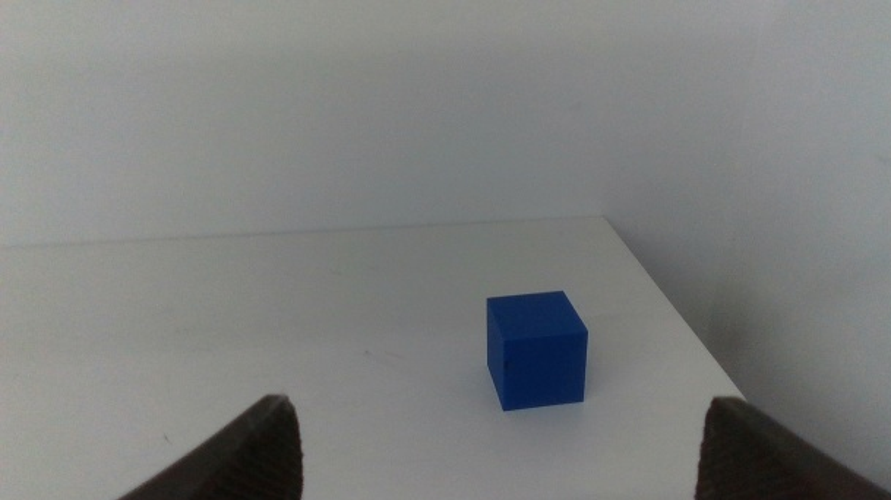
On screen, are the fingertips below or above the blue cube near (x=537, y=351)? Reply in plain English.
The fingertips appear below the blue cube near (x=537, y=351) in the picture.
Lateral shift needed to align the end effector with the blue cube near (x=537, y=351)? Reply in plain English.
About 32 millimeters to the right.
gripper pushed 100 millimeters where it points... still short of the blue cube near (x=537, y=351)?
yep
